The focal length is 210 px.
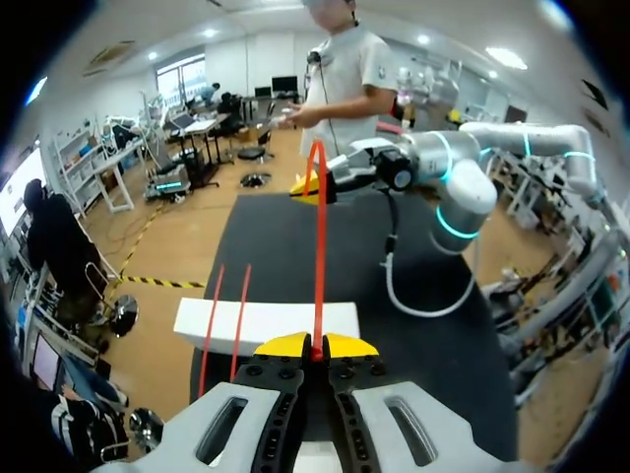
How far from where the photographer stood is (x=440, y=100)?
1.385 m

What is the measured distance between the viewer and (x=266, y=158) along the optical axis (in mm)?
2755

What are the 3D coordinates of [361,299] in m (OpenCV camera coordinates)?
(0.089, 0.117, 0.425)

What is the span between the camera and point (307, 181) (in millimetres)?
285

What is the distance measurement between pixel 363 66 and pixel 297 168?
7.076 ft

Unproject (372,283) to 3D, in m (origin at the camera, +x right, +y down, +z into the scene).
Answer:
(0.118, 0.089, 0.453)

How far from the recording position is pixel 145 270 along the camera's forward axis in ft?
4.247

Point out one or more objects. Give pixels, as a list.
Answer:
- red tape (319, 256)

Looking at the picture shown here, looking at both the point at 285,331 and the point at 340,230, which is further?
the point at 340,230

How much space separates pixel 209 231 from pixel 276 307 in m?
1.660

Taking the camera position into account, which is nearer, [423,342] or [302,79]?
[423,342]

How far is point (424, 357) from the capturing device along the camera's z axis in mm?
330

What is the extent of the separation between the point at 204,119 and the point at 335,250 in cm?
243.6

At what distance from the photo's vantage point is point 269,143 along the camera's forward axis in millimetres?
3239

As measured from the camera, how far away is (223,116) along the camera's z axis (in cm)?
195.2

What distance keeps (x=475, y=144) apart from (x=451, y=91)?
71.20 inches

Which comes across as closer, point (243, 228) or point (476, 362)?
point (476, 362)

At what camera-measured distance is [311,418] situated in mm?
249
